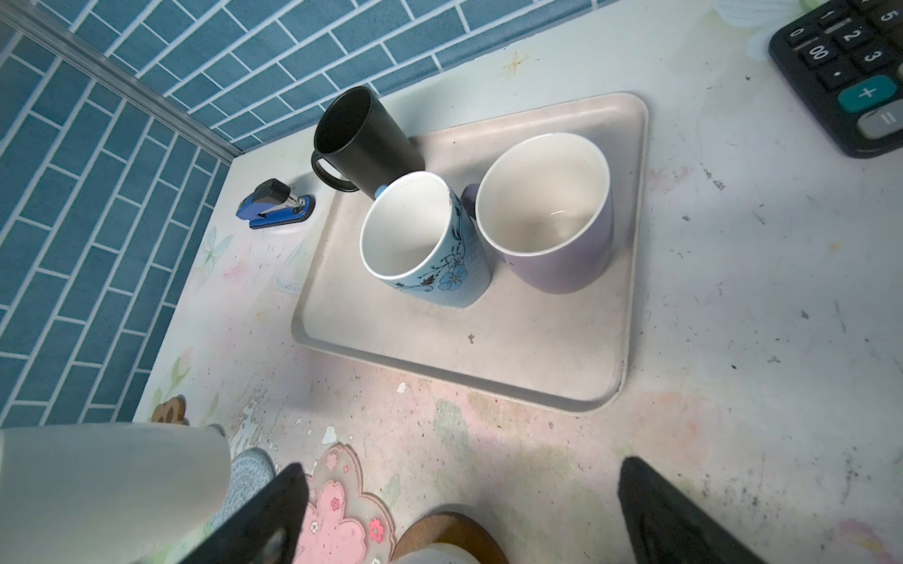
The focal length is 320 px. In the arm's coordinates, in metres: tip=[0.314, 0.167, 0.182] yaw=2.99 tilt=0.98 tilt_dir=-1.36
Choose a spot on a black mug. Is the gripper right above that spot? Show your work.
Black mug: pixel (362, 142)
Spot straight below the gripper: (566, 458)
Error right in the image ≈ -0.141 m
Error up in the image ≈ 0.269 m
Image right, in the arm's axes = (cos(yaw), sin(yaw)) = (cos(2.99), sin(2.99)) = (-0.989, 0.151)
Image up, in the arm's axes = (-sin(yaw), cos(yaw)) = (-0.151, -0.989)
Move = error right × image right + error up × image up = -0.141 × (-0.989, 0.151) + 0.269 × (-0.151, -0.989) = (0.099, -0.287) m
New position = tip + move = (0.314, 0.167) + (0.099, -0.287) = (0.413, -0.120) m
Distance to move = √(0.099² + (-0.287)²) = 0.304 m
Lined up (within 0.02 m)? 0.304 ≥ 0.02, so no
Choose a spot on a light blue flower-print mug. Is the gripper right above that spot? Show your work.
Light blue flower-print mug: pixel (424, 220)
Spot straight below the gripper: (566, 458)
Error right in the image ≈ -0.081 m
Error up in the image ≈ 0.177 m
Image right, in the arm's axes = (cos(yaw), sin(yaw)) = (cos(2.99), sin(2.99)) = (-0.989, 0.151)
Image up, in the arm's axes = (-sin(yaw), cos(yaw)) = (-0.151, -0.989)
Move = error right × image right + error up × image up = -0.081 × (-0.989, 0.151) + 0.177 × (-0.151, -0.989) = (0.053, -0.187) m
New position = tip + move = (0.314, 0.167) + (0.053, -0.187) = (0.367, -0.020) m
Distance to move = √(0.053² + (-0.187)²) = 0.194 m
Lined up (within 0.02 m)? 0.194 ≥ 0.02, so no
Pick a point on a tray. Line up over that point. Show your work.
Tray: pixel (534, 347)
Spot straight below the gripper: (566, 458)
Error right in the image ≈ -0.014 m
Error up in the image ≈ 0.077 m
Image right, in the arm's axes = (cos(yaw), sin(yaw)) = (cos(2.99), sin(2.99)) = (-0.989, 0.151)
Image up, in the arm's axes = (-sin(yaw), cos(yaw)) = (-0.151, -0.989)
Move = error right × image right + error up × image up = -0.014 × (-0.989, 0.151) + 0.077 × (-0.151, -0.989) = (0.002, -0.078) m
New position = tip + move = (0.314, 0.167) + (0.002, -0.078) = (0.316, 0.089) m
Distance to move = √(0.002² + (-0.078)²) = 0.078 m
Lined up before the move (within 0.02 m)? 0.078 ≥ 0.02, so no
